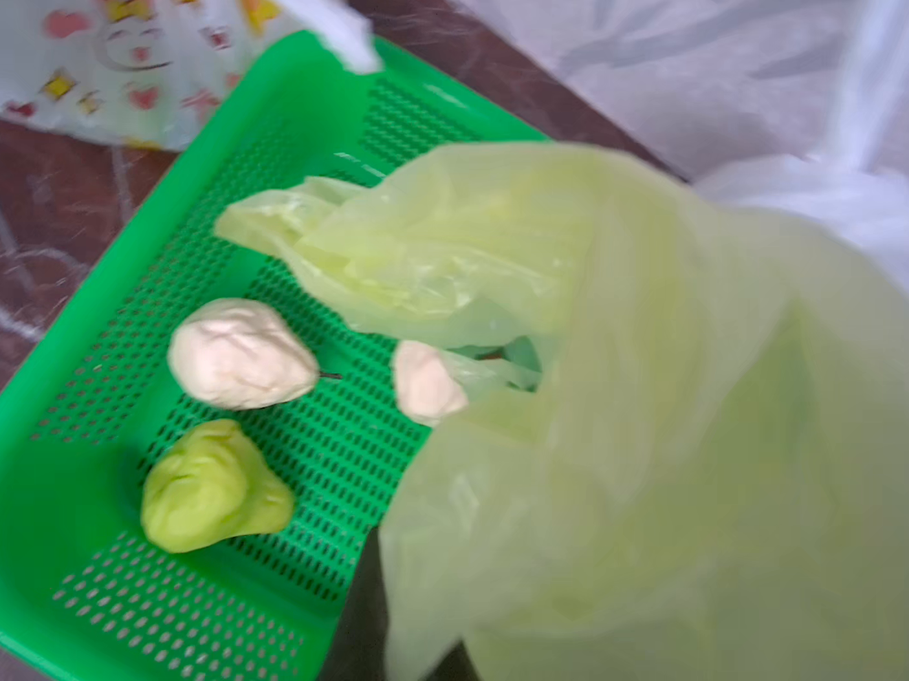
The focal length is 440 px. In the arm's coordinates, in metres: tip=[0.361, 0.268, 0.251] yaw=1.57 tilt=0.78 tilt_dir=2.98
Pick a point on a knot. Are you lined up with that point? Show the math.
Knot: pixel (837, 159)
Where the gripper would land if lowered straight down: (395, 544)
Gap right in the picture ≈ 0.254 m
Gap up in the picture ≈ 0.160 m
Picture right, in the arm's axes = (cos(yaw), sin(yaw)) = (cos(1.57), sin(1.57)) = (0.001, 1.000)
Picture up, in the arm's axes = (-sin(yaw), cos(yaw)) = (-1.000, 0.001)
Move = gap right × picture right + gap up × picture up = 0.254 × (0.001, 1.000) + 0.160 × (-1.000, 0.001) = (-0.160, 0.254) m
Goal = tip + move = (0.361, 0.268) + (-0.160, 0.254) = (0.201, 0.522) m
Distance to move = √((-0.160)² + 0.254²) = 0.300 m
Lined up (within 0.02 m)? 0.300 ≥ 0.02, so no
